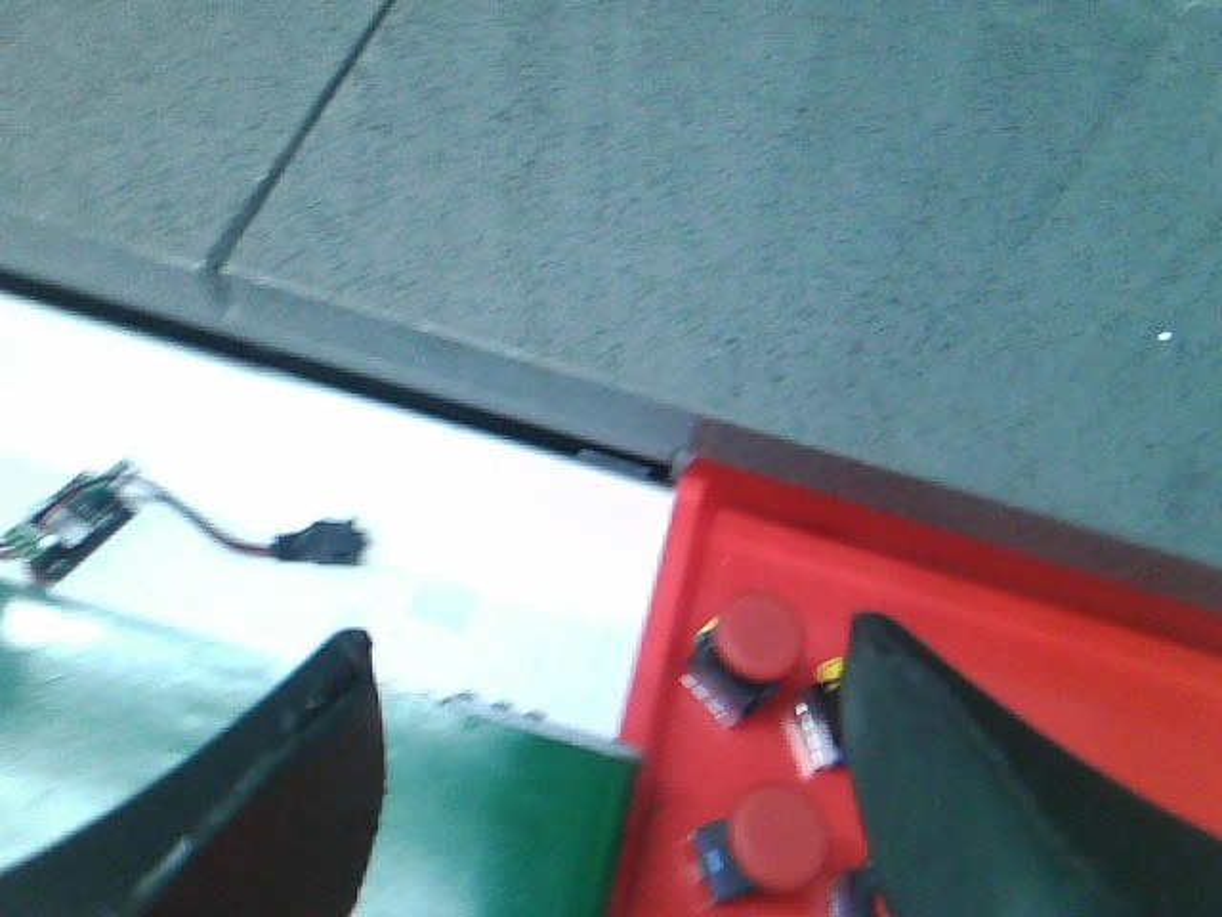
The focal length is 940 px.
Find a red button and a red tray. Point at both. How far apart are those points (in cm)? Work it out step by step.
Red button: pixel (757, 635), depth ≈ 38.5 cm
Red tray: pixel (1110, 667), depth ≈ 48.1 cm
Offset in the image plane ≈ 19.7 cm
Depth offset = 48.1 − 38.5 = 9.6 cm
Total distance = √(offset in the image plane² + depth offset²) = √(19.7² + 9.6²) = 21.9 cm
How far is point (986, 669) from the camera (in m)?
0.47
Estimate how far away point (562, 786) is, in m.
0.35
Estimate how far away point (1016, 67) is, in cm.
57.4
